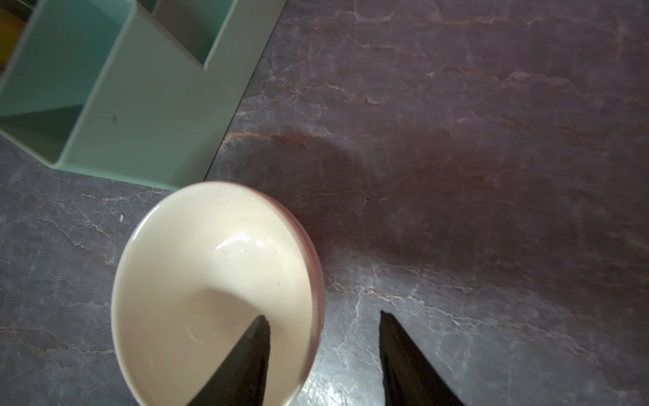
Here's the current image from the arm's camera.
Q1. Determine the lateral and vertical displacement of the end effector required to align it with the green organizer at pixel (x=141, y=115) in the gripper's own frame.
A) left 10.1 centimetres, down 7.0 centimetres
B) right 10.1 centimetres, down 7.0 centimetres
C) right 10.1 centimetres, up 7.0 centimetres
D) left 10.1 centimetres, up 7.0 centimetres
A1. D) left 10.1 centimetres, up 7.0 centimetres

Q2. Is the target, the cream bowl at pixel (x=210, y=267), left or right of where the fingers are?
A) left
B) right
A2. A) left

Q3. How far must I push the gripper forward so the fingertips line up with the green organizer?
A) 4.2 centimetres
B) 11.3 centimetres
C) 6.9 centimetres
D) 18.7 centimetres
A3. C) 6.9 centimetres

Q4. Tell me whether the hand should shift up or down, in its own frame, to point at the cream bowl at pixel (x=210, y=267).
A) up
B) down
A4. B) down

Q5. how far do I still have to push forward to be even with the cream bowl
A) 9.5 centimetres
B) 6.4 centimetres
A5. B) 6.4 centimetres

